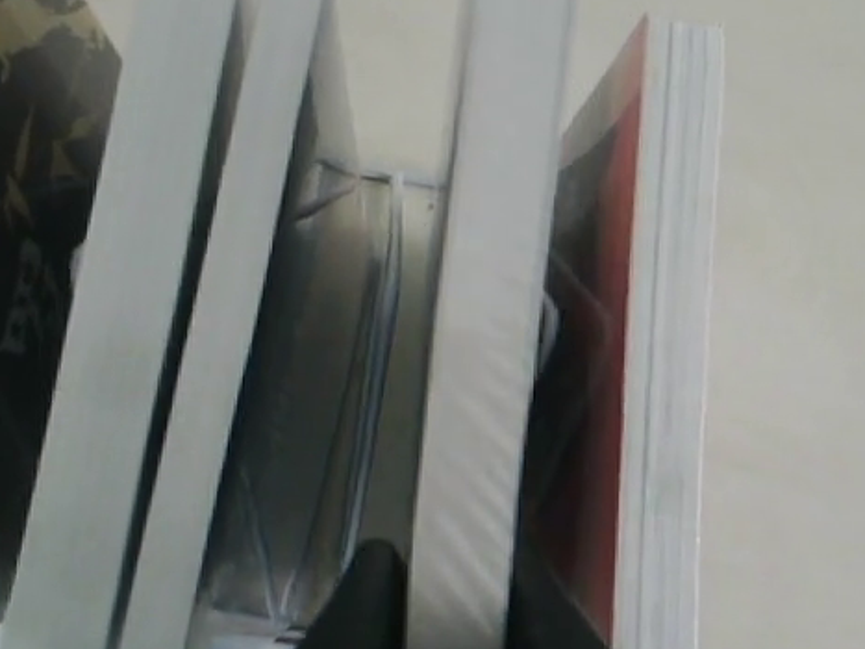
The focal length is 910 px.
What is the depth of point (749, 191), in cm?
41.0
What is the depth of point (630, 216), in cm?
17.6
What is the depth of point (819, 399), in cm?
39.9
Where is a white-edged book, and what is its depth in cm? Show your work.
Location: (489, 292)
Endpoints: (427, 396), (528, 406)
Size in the image = √((528 − 427)² + (406 − 396)²) = 101 px
True size ≈ 1.1 cm
Distance from the camera = focal length × true size / size in the image = 910 × 1.1 / 101 = 9.9 cm
